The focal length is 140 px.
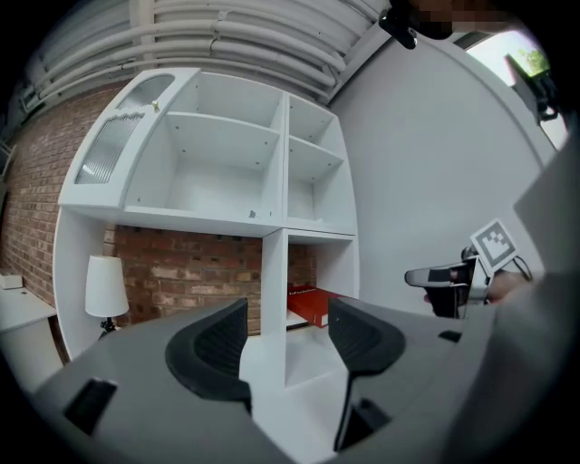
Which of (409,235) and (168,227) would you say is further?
(409,235)

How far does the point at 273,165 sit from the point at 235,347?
48.2cm

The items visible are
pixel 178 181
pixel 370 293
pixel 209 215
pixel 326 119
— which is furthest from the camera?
pixel 370 293

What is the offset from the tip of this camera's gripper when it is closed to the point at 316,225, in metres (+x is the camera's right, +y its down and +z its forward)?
(0.075, -0.073, 0.294)

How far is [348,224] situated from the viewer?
0.49 metres

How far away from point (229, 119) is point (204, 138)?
0.13 meters

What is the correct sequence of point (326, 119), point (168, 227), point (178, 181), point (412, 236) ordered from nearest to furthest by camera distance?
point (168, 227) < point (178, 181) < point (412, 236) < point (326, 119)

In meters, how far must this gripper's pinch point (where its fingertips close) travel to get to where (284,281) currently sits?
0.24

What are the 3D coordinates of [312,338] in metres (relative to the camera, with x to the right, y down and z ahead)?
(0.114, 0.527, 0.573)

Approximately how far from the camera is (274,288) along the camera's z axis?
1.251ft

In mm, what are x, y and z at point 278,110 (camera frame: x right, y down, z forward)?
(-46, -544, 492)

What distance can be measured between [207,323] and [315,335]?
725 mm

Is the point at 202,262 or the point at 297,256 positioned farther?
the point at 297,256

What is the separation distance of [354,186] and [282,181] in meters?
0.72

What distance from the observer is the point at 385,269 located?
64.0 centimetres

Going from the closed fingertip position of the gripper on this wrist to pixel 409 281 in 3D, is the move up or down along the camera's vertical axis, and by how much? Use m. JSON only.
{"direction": "down", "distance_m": 0.031}

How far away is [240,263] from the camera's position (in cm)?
58.3

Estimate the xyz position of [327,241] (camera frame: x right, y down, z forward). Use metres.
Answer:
(0.145, 0.036, 0.504)

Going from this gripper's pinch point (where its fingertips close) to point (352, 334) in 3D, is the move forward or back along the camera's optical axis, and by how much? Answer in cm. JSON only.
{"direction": "back", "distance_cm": 4.8}

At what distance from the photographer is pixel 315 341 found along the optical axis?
1.806 feet

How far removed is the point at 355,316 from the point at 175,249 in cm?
66.0

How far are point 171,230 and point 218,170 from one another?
13.04 inches

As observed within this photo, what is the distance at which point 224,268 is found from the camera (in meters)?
0.55

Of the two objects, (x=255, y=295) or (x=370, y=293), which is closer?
(x=255, y=295)

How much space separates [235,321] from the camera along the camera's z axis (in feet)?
0.23

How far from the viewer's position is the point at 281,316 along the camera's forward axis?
320 mm

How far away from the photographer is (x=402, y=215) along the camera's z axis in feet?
1.92
